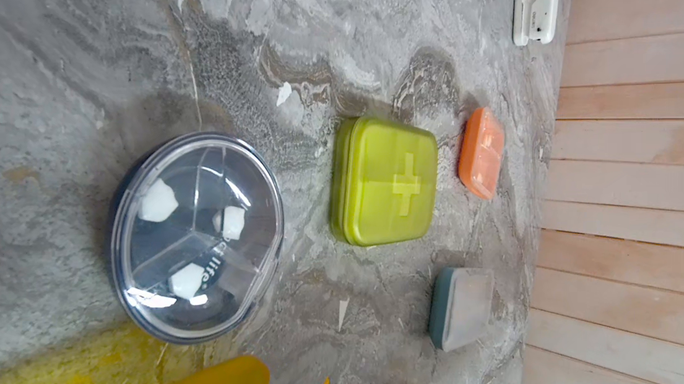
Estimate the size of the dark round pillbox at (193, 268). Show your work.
True span ≈ 7.2 cm
Endpoints: (187, 344), (206, 132)
Apparent span = √((206 - 187)² + (344 - 132)²) = 213 px
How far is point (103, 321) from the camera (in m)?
0.147
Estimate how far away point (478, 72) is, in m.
0.394
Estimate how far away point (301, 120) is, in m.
0.214
